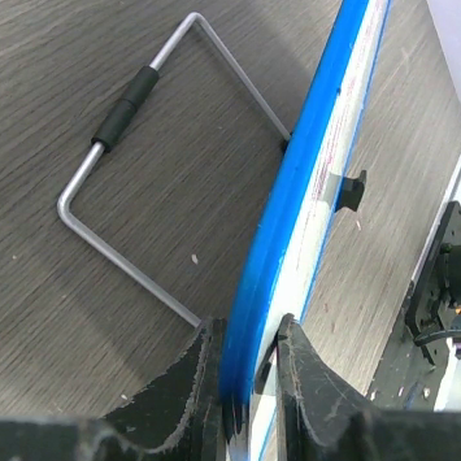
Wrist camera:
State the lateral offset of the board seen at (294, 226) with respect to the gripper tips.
1.0 centimeters right.

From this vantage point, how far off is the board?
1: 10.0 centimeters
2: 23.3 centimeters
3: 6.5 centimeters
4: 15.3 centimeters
1

